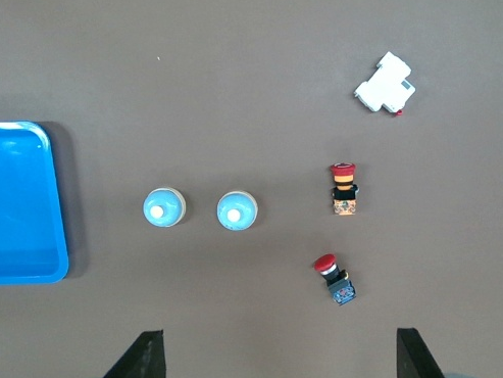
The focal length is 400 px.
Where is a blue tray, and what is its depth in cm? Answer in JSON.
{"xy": [21, 241], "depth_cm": 66.4}
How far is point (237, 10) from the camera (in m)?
0.590
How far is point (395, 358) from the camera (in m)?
0.687
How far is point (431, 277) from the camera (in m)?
0.657
